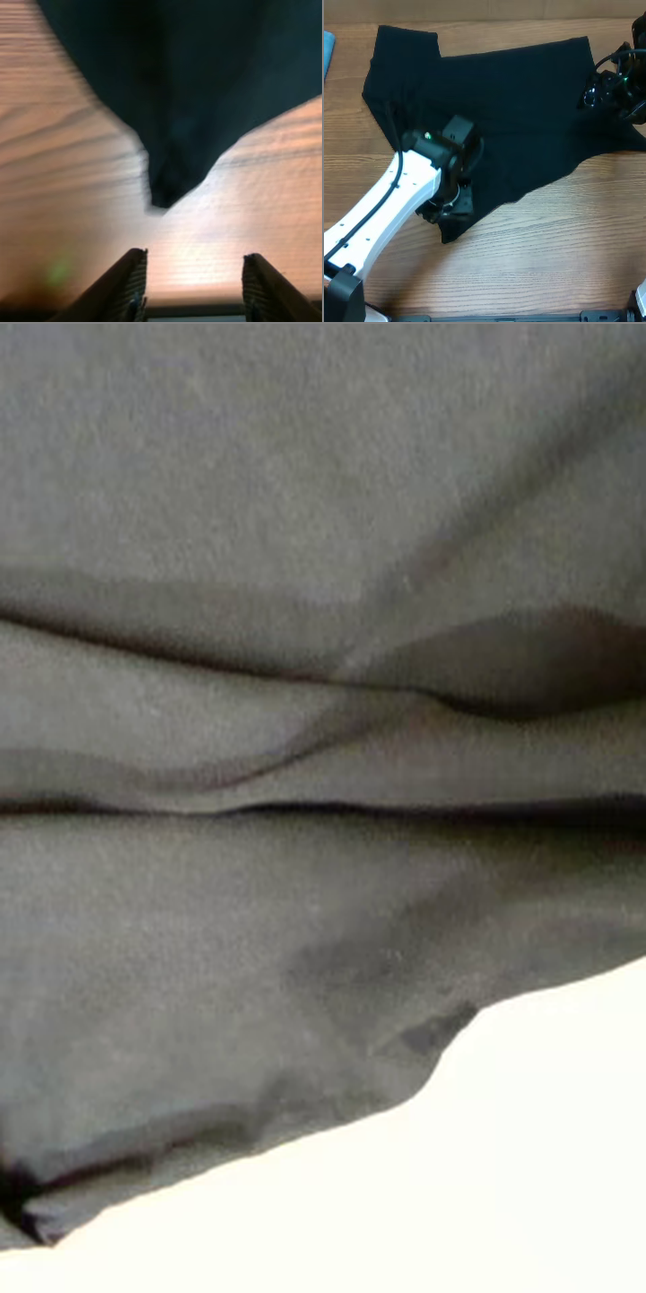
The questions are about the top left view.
1. Robot, how far are your fingertips from the large black short-sleeved T-shirt at x=205, y=73? Report lengths in meters.
Around 0.105 m.
